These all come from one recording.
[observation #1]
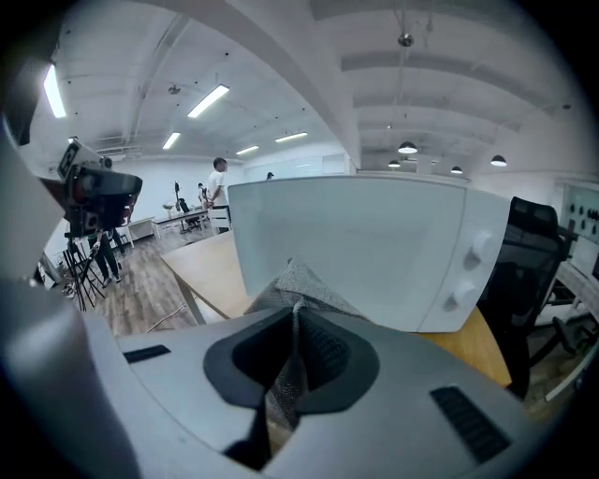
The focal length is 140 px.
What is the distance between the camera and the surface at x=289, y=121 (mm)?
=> 4185 millimeters
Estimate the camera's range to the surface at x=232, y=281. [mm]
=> 395 millimeters
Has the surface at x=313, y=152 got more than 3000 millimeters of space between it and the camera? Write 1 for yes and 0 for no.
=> 1
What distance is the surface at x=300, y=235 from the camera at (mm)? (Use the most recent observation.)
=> 221 millimeters
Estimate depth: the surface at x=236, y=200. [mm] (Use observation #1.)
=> 241 millimeters
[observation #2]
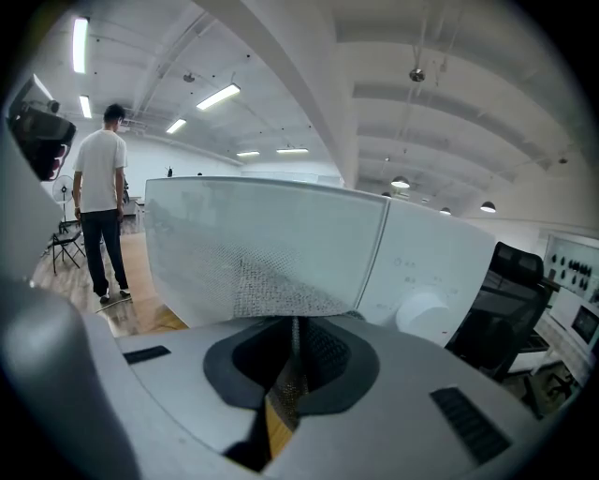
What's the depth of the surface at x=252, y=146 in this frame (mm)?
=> 5194 millimeters
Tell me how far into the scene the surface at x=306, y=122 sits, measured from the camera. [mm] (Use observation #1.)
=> 4210 millimeters
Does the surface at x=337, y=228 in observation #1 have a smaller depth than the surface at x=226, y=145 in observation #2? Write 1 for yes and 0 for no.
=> 1
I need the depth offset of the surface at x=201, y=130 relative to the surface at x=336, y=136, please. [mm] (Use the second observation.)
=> 1929 millimeters
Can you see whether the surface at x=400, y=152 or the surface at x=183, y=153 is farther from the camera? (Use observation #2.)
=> the surface at x=183, y=153
